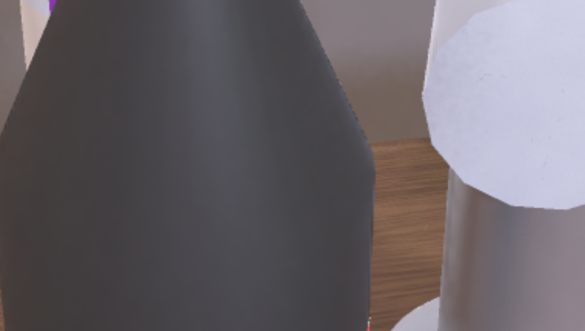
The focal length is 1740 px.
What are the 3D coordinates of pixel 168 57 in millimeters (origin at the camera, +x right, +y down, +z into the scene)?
(-22, -19, 305)

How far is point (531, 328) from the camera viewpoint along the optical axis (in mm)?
489

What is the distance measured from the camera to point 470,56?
43.1 cm

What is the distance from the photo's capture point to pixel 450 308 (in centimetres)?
50.4

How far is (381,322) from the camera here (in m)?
0.60

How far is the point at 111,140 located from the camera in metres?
0.31

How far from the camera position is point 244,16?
30.8cm

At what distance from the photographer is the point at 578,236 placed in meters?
0.47

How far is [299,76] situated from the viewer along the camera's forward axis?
0.32 metres

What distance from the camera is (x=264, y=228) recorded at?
1.033ft
